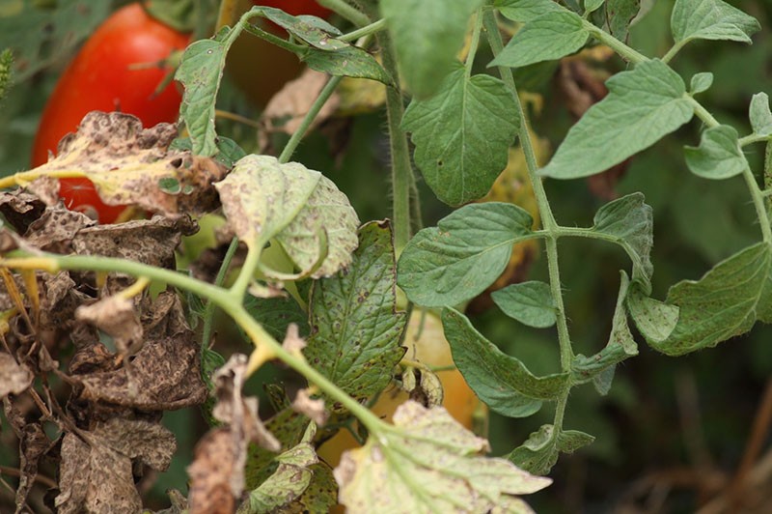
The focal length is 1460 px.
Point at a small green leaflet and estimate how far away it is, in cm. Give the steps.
Pixel: (359, 319)
Opposite edges: (336, 410), (372, 222)
Apparent size = √((372 − 336)² + (410 − 222)²) = 191 px
Actual size ≈ 5.7 cm
Depth = focal length × actual size / apparent size = 1460 × 5.7 / 191 = 43.6 cm
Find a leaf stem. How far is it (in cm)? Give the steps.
Pixel: (398, 152)
Opposite edges: (386, 32), (398, 256)
Apparent size = √((398 − 386)² + (256 − 32)²) = 224 px
Actual size ≈ 7.7 cm
Depth = focal length × actual size / apparent size = 1460 × 7.7 / 224 = 50.2 cm
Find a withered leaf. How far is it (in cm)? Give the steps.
Pixel: (134, 163)
Opposite edges: (59, 142), (211, 190)
Apparent size = √((211 − 59)² + (190 − 142)²) = 159 px
Actual size ≈ 4.6 cm
Depth = focal length × actual size / apparent size = 1460 × 4.6 / 159 = 42.2 cm
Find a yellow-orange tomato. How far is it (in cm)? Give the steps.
Pixel: (394, 396)
Opposite edges: (326, 462), (450, 354)
Apparent size = √((450 − 326)² + (462 − 354)²) = 164 px
Actual size ≈ 6.0 cm
Depth = focal length × actual size / apparent size = 1460 × 6.0 / 164 = 53.4 cm
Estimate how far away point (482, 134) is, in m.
0.435
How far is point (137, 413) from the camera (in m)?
0.431
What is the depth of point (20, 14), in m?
0.687
